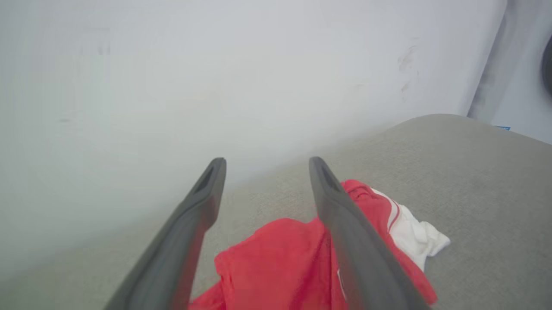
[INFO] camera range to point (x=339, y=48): 19.1 in
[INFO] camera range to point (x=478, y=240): 9.6 in
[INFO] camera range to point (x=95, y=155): 15.5 in
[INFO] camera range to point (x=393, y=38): 20.8 in
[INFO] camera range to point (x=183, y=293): 2.4 in
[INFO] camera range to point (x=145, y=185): 17.9 in
